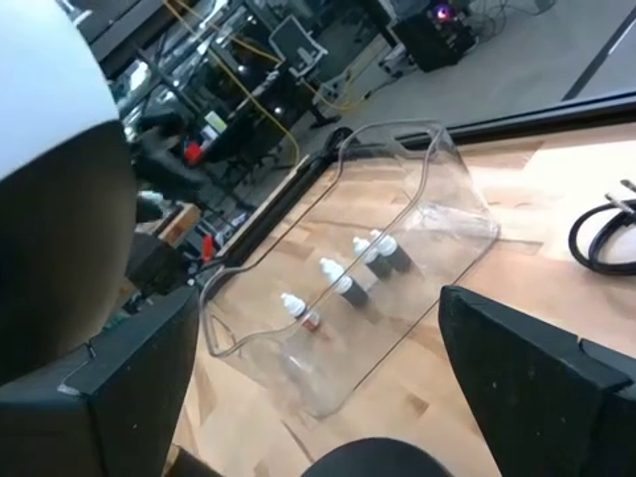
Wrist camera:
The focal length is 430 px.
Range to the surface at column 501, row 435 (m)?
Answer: 0.092 m
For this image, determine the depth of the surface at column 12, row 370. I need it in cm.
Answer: 10.9 cm
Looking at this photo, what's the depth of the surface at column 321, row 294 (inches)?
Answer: 19.6 in
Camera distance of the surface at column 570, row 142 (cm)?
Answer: 38.5 cm
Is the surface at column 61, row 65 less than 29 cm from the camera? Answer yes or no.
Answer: yes
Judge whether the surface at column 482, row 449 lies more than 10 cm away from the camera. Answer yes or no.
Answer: yes
